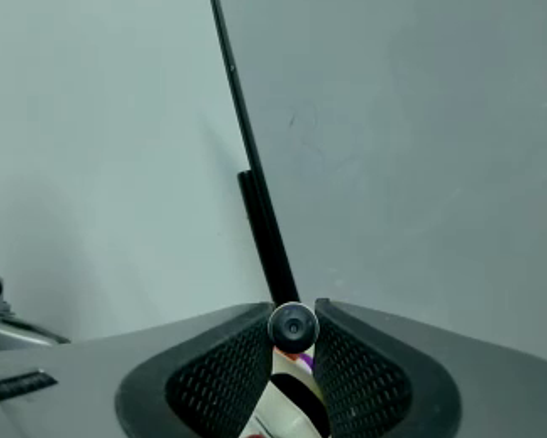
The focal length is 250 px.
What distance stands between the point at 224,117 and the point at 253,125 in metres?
0.533

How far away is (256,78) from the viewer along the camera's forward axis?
0.719 feet

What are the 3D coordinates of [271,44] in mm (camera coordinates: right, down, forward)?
(-4, -149, 187)

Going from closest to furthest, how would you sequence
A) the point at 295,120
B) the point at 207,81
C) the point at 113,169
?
the point at 295,120
the point at 113,169
the point at 207,81

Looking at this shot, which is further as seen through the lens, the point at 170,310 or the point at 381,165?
the point at 170,310

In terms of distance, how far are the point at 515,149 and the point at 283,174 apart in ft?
0.576

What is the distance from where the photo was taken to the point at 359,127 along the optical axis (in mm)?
146

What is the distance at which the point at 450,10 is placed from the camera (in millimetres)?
78

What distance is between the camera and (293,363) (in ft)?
0.674

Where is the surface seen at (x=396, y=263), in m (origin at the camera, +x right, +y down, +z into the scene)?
(0.078, 0.031, 0.154)

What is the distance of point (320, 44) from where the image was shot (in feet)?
0.483

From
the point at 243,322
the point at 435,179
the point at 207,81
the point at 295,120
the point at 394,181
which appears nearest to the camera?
the point at 243,322

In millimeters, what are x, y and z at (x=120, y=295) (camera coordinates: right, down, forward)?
(-362, 190, 568)

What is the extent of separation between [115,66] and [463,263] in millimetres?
821

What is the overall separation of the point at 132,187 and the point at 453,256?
65.7cm

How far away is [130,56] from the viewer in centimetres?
58.0

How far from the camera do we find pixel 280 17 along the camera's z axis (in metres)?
0.169

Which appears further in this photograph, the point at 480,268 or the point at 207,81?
the point at 207,81

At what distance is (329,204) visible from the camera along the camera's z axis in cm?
19.0

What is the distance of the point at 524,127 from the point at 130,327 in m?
0.735

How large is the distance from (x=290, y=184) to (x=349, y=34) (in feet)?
0.428

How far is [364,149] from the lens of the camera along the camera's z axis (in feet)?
0.485

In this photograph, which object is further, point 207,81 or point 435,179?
point 207,81
